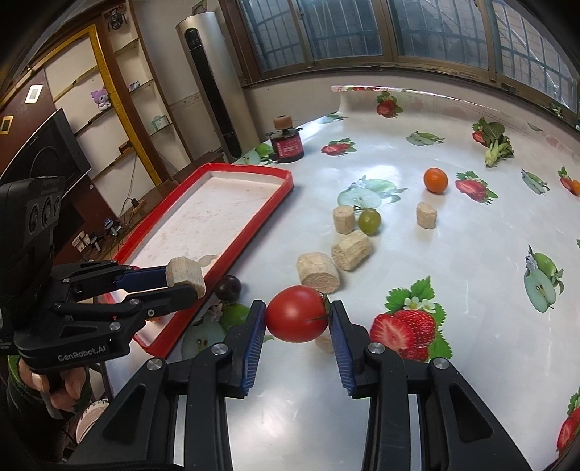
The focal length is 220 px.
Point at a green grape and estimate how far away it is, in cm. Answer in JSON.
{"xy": [369, 221], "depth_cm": 23.0}
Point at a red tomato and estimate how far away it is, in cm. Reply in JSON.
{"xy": [295, 315], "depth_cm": 10.8}
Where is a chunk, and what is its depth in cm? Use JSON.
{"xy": [183, 272], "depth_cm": 15.4}
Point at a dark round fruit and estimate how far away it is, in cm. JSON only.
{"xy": [228, 288], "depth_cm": 21.2}
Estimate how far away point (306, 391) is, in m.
0.149
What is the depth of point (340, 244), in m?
0.209
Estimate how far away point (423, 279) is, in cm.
18.6
